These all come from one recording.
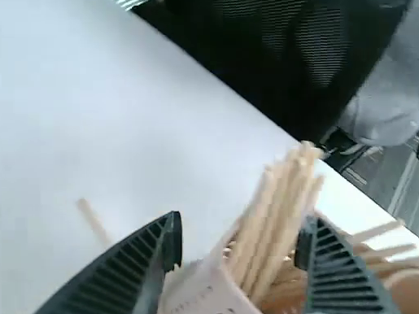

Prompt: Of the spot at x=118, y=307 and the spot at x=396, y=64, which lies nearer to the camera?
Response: the spot at x=118, y=307

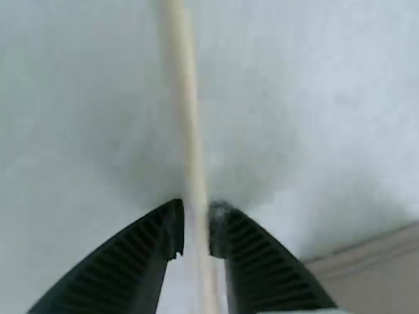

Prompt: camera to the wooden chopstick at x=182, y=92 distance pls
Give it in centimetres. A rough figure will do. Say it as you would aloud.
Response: twelve centimetres

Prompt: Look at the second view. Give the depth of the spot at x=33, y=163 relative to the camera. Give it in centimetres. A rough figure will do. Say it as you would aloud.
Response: twelve centimetres

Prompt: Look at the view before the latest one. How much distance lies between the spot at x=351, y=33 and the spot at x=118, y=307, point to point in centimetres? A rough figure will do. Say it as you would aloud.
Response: forty-one centimetres

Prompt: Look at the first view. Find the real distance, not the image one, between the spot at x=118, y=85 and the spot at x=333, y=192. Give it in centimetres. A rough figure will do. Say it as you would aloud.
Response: twenty-eight centimetres

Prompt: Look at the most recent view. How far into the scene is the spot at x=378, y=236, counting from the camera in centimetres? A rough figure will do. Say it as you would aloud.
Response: fifteen centimetres

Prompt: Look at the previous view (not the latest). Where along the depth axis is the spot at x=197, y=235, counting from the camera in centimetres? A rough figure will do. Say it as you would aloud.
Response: thirty-six centimetres

